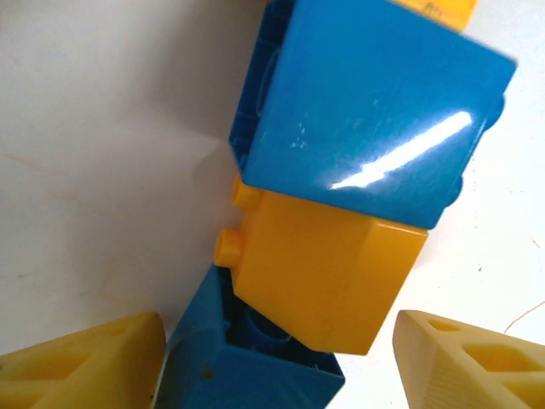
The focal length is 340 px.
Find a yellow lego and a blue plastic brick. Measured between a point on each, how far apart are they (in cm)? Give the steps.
Yellow lego: pixel (322, 268), depth ≈ 6.6 cm
Blue plastic brick: pixel (368, 106), depth ≈ 5.1 cm
Gap across the image ≈ 2.8 cm
Depth gap = 6.6 - 5.1 = 1.5 cm
Straight-line distance = √(gap across the image² + depth gap²) = √(2.8² + 1.5²) = 3.2 cm
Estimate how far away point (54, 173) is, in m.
0.075
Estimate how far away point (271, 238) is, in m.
0.071
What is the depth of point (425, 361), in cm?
7.5
